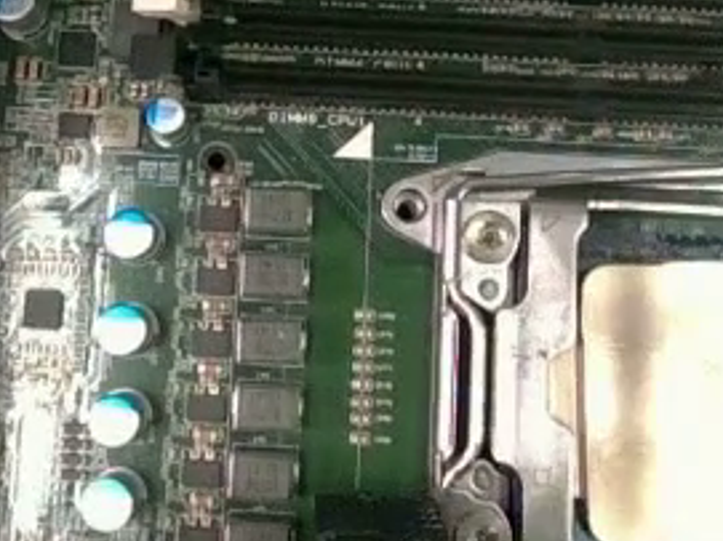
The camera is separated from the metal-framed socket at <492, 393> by 17.3 centimeters.
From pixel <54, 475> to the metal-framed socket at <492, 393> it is 7.2 centimeters.
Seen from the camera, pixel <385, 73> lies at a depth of 18.0 centimeters.
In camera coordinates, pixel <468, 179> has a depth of 17.7 centimeters.
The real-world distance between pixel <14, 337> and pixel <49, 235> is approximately 1.8 centimeters.
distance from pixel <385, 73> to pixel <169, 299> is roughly 5.3 centimeters
